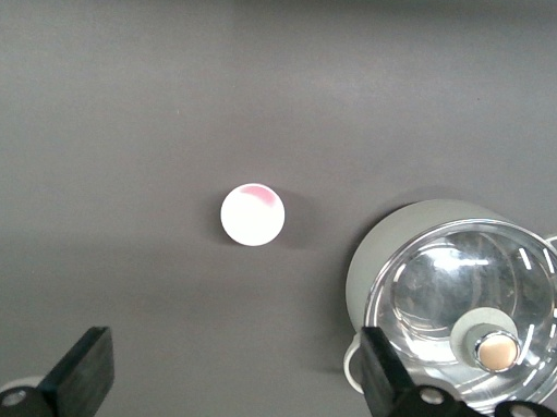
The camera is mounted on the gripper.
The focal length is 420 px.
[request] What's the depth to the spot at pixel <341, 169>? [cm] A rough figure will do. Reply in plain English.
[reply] Approximately 59 cm.
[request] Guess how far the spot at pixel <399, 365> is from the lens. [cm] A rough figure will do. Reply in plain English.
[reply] The spot at pixel <399, 365> sits about 13 cm away.
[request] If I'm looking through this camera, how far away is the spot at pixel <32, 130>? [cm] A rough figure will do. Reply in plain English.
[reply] Approximately 57 cm.
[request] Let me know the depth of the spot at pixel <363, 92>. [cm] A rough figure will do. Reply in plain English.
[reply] It's about 57 cm away.
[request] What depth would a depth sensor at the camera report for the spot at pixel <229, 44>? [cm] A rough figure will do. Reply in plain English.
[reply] Estimated at 55 cm.
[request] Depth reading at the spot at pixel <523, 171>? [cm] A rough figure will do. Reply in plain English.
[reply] About 59 cm.
